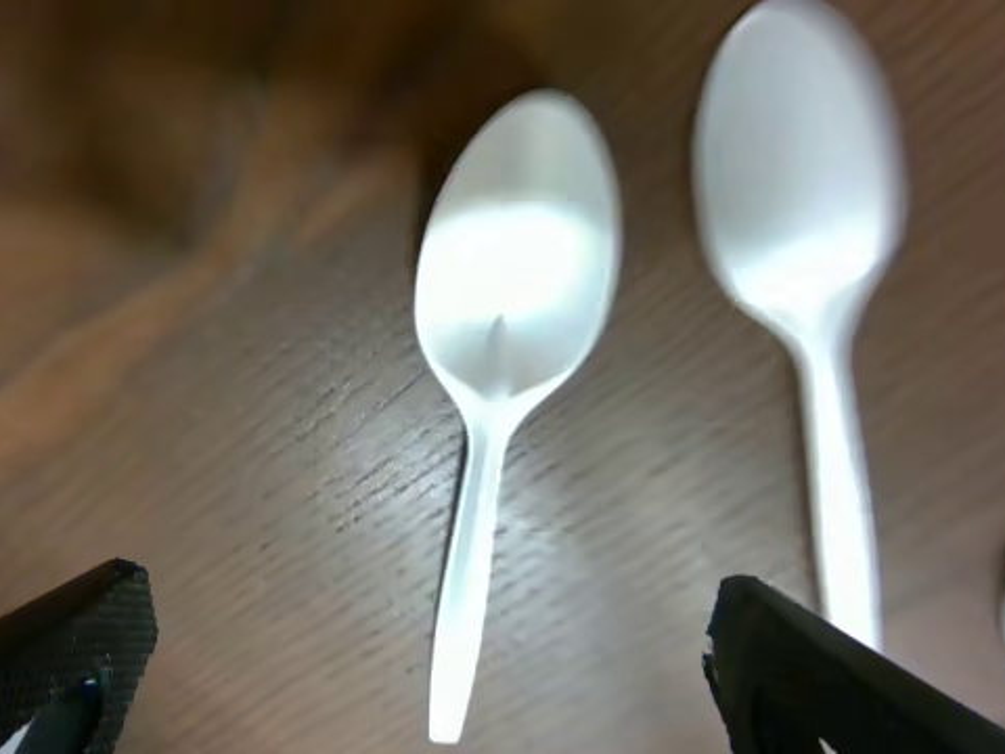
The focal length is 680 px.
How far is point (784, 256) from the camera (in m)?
0.142
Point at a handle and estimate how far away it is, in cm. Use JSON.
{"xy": [840, 491], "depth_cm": 16.3}
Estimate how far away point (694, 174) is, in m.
0.136
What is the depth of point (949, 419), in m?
0.157
